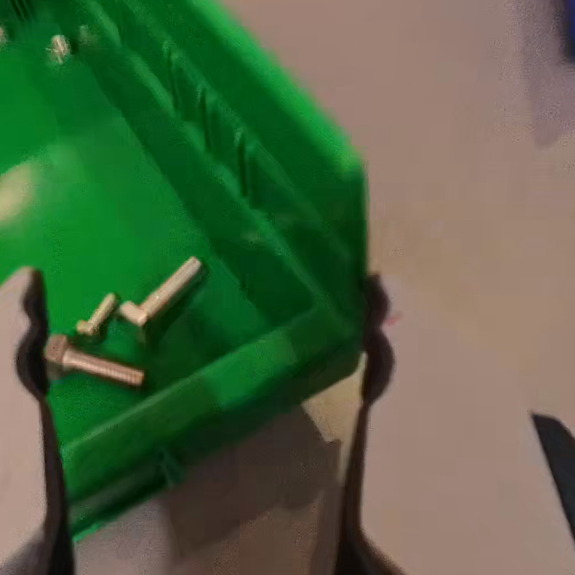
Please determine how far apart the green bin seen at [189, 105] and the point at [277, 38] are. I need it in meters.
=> about 0.132 meters
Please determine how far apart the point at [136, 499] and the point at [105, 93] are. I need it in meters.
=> about 0.208 meters
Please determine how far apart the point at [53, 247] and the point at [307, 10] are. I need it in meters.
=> about 0.182 meters
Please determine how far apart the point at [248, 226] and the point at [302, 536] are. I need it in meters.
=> about 0.100 meters
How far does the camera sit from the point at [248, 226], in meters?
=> about 0.196 meters
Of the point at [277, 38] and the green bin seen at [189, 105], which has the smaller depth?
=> the green bin seen at [189, 105]
